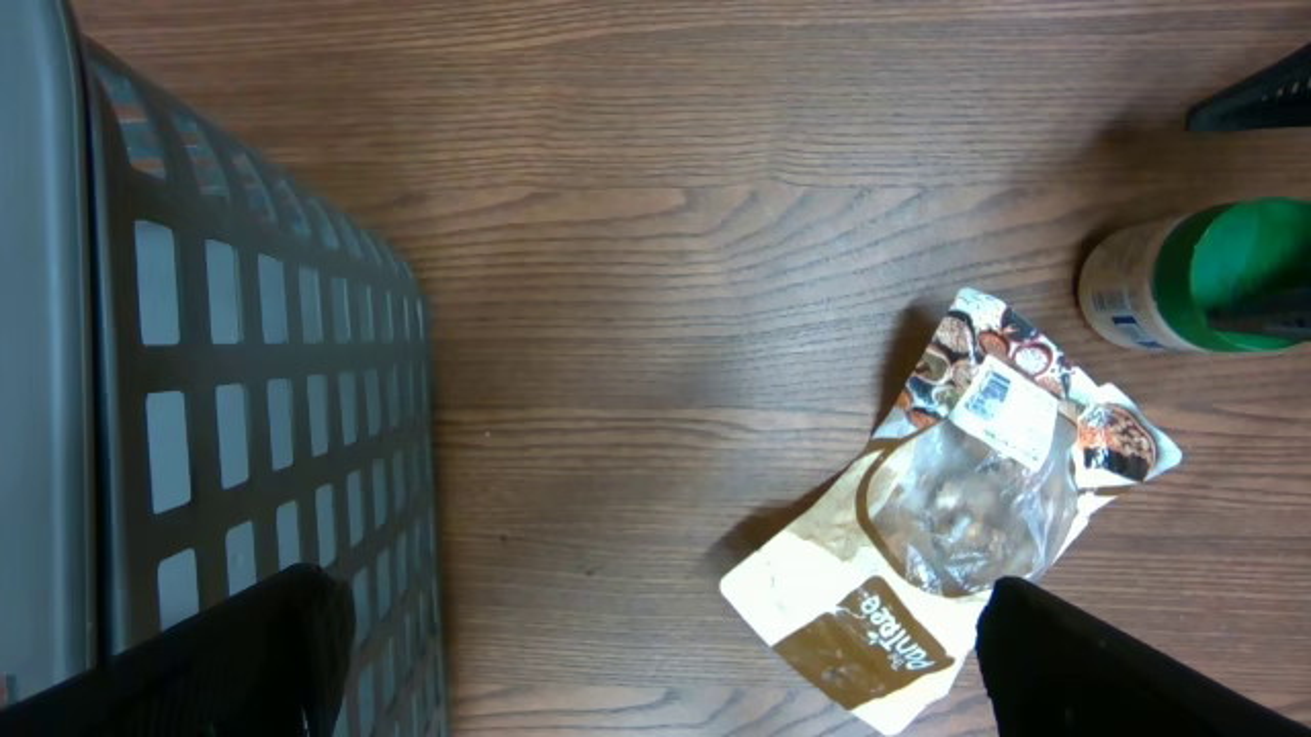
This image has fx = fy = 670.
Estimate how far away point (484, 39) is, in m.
0.37
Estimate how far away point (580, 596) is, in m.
0.38
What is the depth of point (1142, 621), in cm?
36.9
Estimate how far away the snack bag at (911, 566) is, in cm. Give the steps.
True size ≈ 21.0 cm
Edge pixels: (814, 685), (1076, 367)
Size in pixels = sqrt((1076 - 814)^2 + (685 - 367)^2) = 412 px
Depth = focal length * true size / size in pixels = 670 * 21.0 / 412 = 34.2 cm
